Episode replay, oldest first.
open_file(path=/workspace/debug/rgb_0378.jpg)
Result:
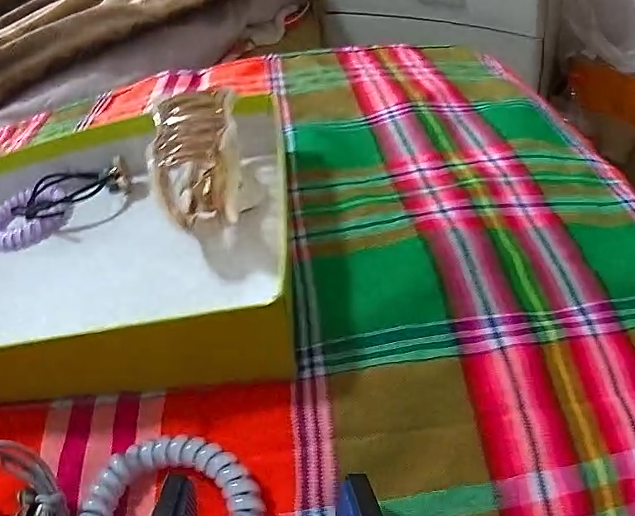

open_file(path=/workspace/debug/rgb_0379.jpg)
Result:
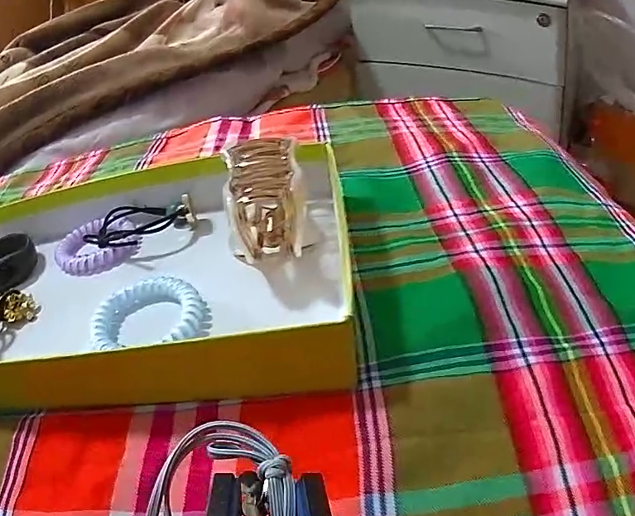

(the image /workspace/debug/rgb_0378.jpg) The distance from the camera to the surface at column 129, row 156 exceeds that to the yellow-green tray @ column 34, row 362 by 11.8cm.
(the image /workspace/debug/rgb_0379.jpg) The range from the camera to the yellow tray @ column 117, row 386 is 17.3cm.
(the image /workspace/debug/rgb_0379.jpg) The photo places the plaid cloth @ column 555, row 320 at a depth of 19.6cm.
